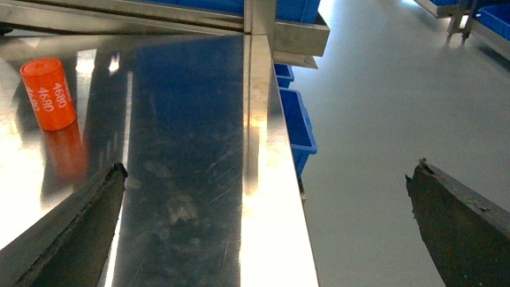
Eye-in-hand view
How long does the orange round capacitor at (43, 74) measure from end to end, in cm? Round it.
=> 9
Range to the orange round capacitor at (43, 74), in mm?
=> 424
